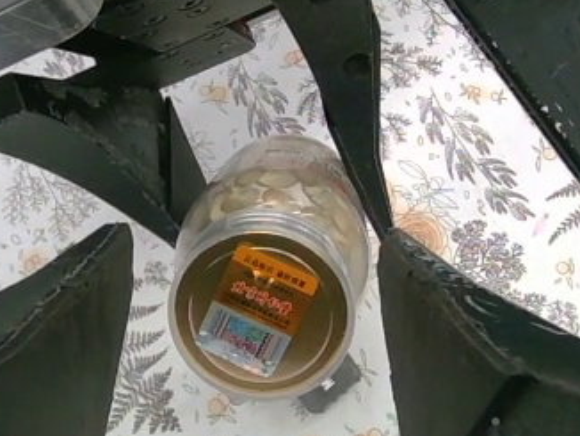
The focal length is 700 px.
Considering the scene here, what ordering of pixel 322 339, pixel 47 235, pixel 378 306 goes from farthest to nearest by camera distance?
pixel 47 235 → pixel 378 306 → pixel 322 339

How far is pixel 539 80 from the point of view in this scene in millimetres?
460

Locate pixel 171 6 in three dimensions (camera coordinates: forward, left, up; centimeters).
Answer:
(15.8, 2.8, 5.0)

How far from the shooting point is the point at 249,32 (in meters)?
0.226

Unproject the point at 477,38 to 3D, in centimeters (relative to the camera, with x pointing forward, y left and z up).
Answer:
(48.8, -13.3, 12.8)

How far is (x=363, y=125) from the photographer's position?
19.2 cm

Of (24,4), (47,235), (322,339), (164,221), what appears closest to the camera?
(24,4)

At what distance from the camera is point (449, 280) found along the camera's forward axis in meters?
0.113

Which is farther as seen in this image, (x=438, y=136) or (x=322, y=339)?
(x=438, y=136)

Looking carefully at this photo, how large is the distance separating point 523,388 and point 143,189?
14.5cm

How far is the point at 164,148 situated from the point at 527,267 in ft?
0.939

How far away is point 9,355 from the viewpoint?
0.263ft

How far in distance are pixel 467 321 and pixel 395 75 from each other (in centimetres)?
40.9

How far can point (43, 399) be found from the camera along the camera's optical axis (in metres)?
0.092

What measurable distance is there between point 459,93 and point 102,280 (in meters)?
0.391

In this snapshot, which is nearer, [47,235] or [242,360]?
[242,360]

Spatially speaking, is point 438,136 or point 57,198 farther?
point 57,198

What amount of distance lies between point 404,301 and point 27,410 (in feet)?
0.220

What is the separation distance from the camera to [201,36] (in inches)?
7.87

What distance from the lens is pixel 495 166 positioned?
454 millimetres

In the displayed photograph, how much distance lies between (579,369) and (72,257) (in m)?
0.083

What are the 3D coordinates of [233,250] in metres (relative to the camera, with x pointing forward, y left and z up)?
(0.146, 0.012, -0.006)

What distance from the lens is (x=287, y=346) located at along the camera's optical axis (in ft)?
0.489
